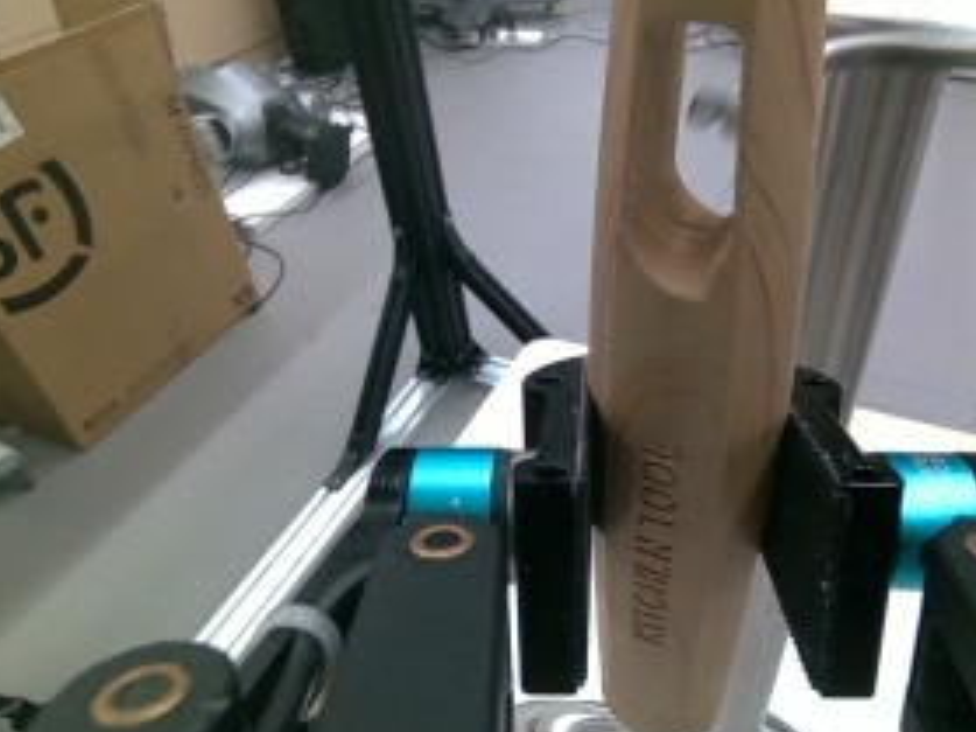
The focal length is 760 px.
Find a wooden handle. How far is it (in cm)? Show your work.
Pixel: (697, 271)
Opposite edges: (592, 344), (791, 356)
Size in pixels = sqrt((791 - 592)^2 + (356 - 344)^2) = 199 px
Actual size: about 2.3 cm
Depth = focal length * actual size / size in pixels = 760 * 2.3 / 199 = 8.8 cm
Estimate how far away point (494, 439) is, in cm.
59.8
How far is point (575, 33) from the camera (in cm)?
303.4
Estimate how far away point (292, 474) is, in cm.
138.5
